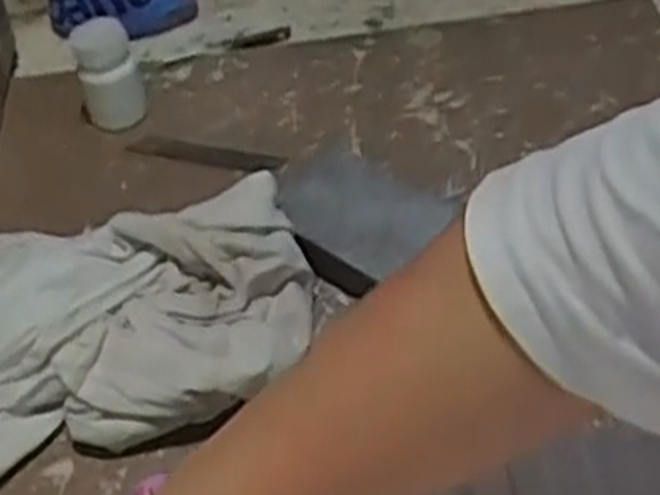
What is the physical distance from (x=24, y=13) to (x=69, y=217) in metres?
0.26

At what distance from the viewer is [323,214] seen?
0.59 m

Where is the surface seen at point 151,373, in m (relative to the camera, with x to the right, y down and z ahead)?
(-0.083, 0.059, 0.509)

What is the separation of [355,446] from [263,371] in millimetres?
164

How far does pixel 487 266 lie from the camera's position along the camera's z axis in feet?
1.08

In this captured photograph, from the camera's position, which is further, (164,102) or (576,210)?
(164,102)

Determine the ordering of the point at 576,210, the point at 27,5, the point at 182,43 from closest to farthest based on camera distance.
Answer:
the point at 576,210 → the point at 182,43 → the point at 27,5

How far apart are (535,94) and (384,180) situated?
0.12 metres

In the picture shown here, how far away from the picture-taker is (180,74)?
2.450ft

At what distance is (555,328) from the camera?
1.062ft

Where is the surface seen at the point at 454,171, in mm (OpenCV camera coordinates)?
(73, -45, 636)

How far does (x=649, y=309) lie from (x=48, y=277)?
0.34 meters

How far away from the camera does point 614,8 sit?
717 millimetres

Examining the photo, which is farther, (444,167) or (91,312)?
(444,167)

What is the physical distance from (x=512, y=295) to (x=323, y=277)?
0.27 meters

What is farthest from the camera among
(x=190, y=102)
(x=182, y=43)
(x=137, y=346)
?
(x=182, y=43)

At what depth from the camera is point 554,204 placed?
1.085ft

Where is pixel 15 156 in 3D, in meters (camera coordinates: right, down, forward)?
(-0.208, -0.060, 0.724)

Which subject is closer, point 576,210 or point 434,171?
point 576,210

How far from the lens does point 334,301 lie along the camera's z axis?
578 millimetres

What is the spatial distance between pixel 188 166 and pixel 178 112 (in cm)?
4.4

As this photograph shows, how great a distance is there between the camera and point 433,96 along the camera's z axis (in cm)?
68.5

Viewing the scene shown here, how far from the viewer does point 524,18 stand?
0.72m
